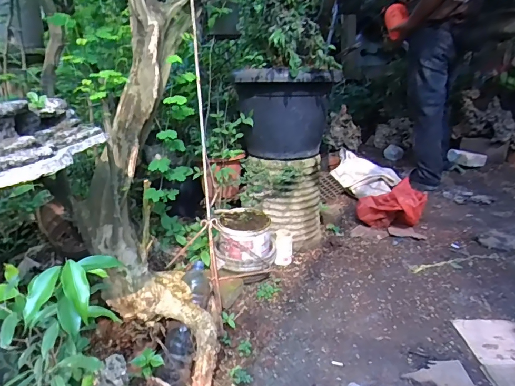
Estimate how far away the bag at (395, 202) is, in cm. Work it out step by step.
Edge pixels: (361, 221), (426, 192)
Real size ≈ 32.1 cm
Size in pixels = √((426 - 361)² + (221 - 192)²) = 71 px
Focal length ≈ 380 px
Depth = focal length × real size / size in pixels = 380 × 32.1 / 71 = 171.8 cm
